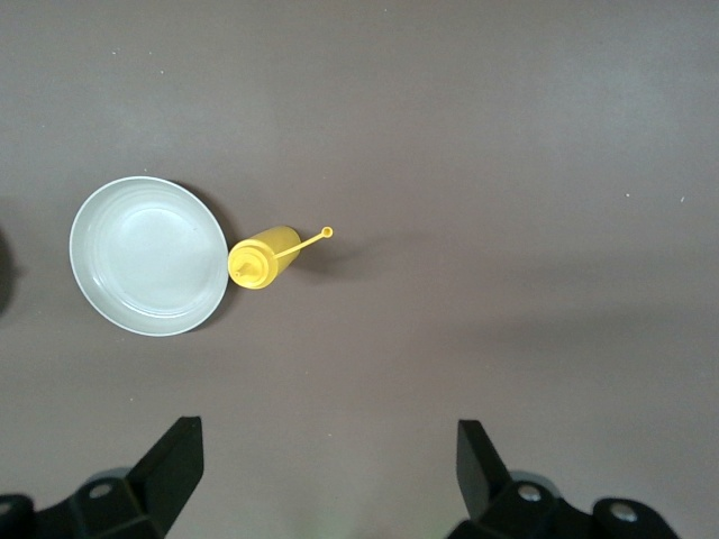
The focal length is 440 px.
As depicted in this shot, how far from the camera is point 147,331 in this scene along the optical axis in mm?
555

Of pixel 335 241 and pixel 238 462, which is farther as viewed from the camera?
pixel 238 462

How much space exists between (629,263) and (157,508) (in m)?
0.576

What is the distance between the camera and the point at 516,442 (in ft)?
1.945

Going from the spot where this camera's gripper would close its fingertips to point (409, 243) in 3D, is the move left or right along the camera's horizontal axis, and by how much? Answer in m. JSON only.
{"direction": "right", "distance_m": 0.069}

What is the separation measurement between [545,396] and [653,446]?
0.557 ft

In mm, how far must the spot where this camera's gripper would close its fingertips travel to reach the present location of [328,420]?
455

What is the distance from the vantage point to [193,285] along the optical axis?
1.812 ft

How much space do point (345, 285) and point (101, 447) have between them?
42.5 cm

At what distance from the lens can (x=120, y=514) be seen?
9.7 centimetres

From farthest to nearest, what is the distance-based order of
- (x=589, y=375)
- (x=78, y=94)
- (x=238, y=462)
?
(x=238, y=462), (x=589, y=375), (x=78, y=94)

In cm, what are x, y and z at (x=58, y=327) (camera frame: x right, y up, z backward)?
(-40.6, -7.5, -57.7)

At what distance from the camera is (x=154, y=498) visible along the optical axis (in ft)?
0.381

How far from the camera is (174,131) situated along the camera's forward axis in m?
0.518

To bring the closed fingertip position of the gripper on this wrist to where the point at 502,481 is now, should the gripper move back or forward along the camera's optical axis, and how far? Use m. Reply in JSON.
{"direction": "back", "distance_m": 0.051}

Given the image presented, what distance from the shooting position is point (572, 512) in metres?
0.105

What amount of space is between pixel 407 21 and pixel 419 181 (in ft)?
0.583

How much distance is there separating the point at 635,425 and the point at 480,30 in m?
0.543

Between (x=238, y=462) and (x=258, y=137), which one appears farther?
(x=238, y=462)

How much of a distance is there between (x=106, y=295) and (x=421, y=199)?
0.416 metres

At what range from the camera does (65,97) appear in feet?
1.684

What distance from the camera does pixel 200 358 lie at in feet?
1.904

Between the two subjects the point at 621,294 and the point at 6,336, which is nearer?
the point at 621,294

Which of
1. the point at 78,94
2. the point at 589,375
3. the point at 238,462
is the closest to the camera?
the point at 78,94

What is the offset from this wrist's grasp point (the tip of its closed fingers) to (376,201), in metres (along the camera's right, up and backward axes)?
(0.029, 0.144, -0.364)

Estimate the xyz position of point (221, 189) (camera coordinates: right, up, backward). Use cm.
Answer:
(-17.2, 10.1, -53.1)

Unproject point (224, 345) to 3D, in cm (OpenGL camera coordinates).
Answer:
(-18.3, -9.8, -57.5)
